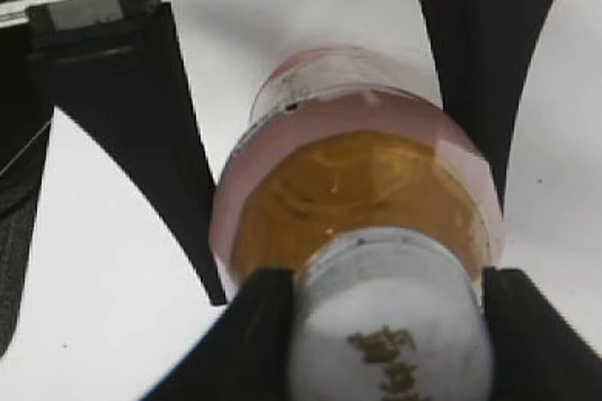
State the distance between the gripper fingertips and the white cap at (x=389, y=361). In centimetres, please. Round it. Answer in a sentence.
Answer: That's about 2 centimeters.
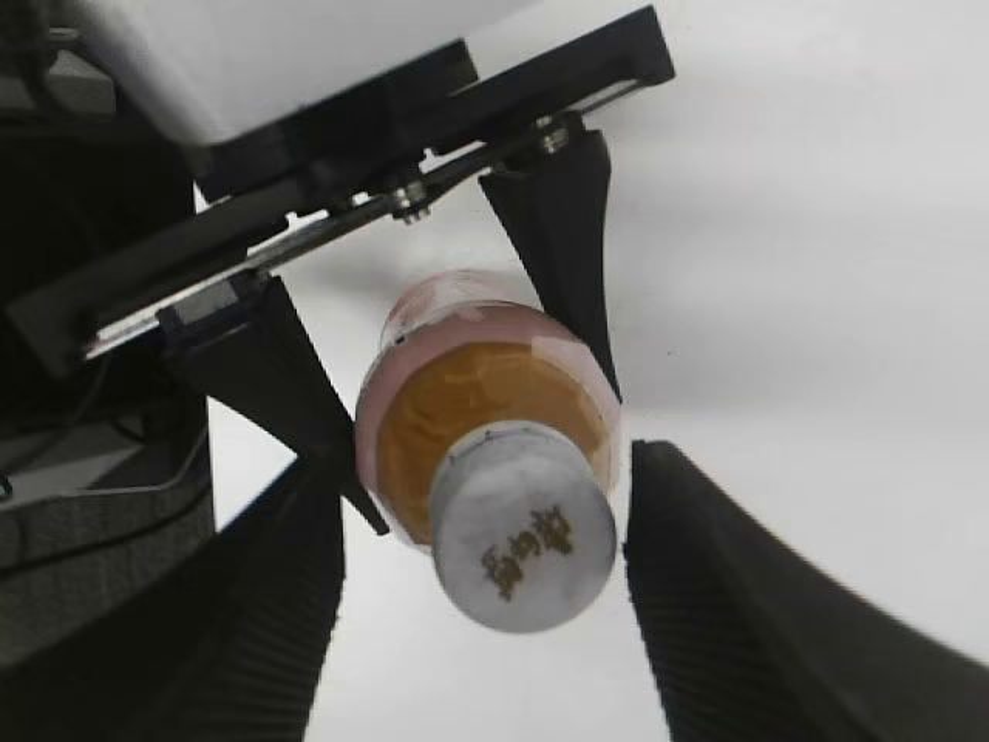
State the distance between the gripper fingertips and the white cap at (x=524, y=541). In centimetres, please. Round it. Answer in a sentence.
Answer: That's about 1 centimeter.
